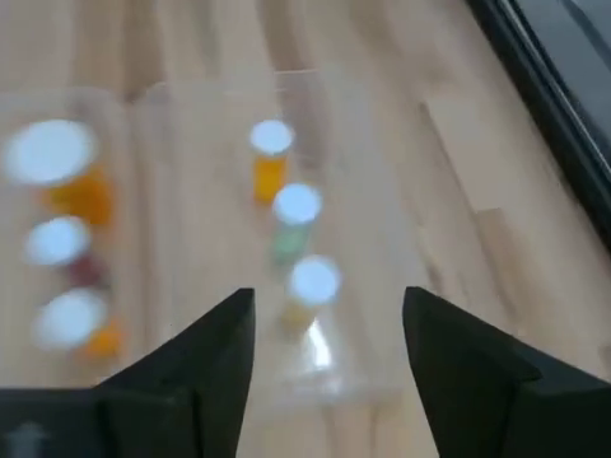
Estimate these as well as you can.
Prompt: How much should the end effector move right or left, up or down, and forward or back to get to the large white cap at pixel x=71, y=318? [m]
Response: left: 0.109m / down: 0.053m / forward: 0.074m

